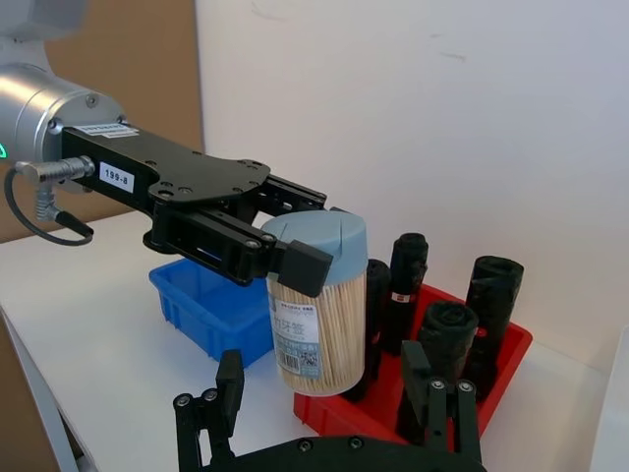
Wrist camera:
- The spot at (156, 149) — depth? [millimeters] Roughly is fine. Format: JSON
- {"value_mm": 199}
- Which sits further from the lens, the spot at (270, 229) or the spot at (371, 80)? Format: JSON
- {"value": "spot at (371, 80)"}
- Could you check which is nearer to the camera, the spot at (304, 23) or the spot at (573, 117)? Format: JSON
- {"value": "spot at (573, 117)"}
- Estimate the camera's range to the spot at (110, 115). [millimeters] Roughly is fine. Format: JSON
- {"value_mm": 215}
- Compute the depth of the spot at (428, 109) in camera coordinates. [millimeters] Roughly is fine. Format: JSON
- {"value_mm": 548}
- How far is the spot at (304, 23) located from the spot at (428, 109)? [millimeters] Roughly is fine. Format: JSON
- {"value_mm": 269}
